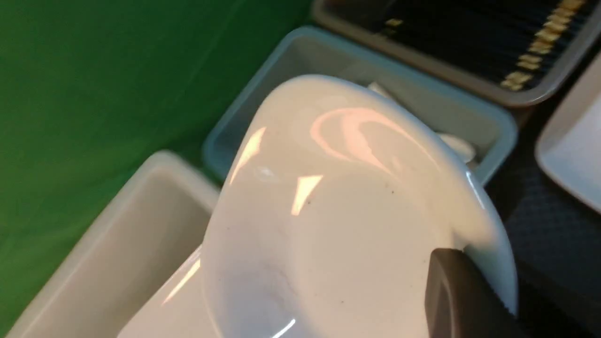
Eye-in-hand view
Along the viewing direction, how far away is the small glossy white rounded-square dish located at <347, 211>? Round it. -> About 0.16 metres
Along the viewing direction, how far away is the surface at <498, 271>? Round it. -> About 0.10 metres
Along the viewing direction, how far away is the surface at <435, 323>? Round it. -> About 0.11 metres
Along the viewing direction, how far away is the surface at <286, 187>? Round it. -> About 0.17 metres
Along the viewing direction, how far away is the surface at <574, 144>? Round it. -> About 0.41 metres
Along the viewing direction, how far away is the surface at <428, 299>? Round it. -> About 0.12 metres
